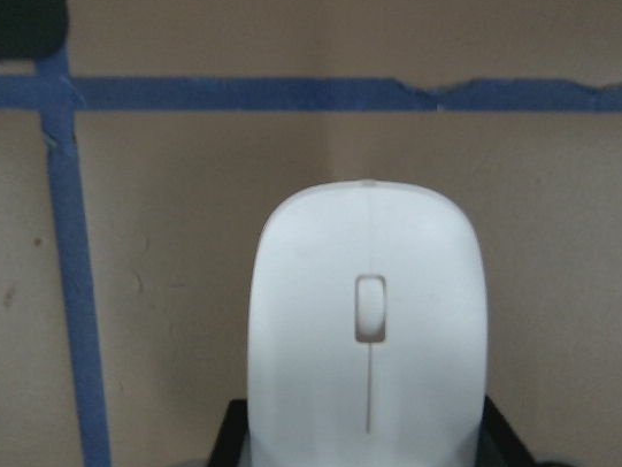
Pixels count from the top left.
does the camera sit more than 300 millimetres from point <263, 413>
No.

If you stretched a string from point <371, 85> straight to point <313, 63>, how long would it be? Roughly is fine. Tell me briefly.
The distance separating point <371, 85> and point <313, 63> is roughly 19 millimetres.

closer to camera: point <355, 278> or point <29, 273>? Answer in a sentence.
Measured from the camera, the closer of point <355, 278> and point <29, 273> is point <355, 278>.

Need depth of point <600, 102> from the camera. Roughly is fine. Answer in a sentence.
From where the picture was taken, point <600, 102> is about 164 millimetres away.

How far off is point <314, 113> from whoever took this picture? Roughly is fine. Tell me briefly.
Along the camera's viewing axis, point <314, 113> is 163 millimetres out.

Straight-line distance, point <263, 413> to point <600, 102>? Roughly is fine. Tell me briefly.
As the crow flies, point <263, 413> to point <600, 102> is 137 millimetres.

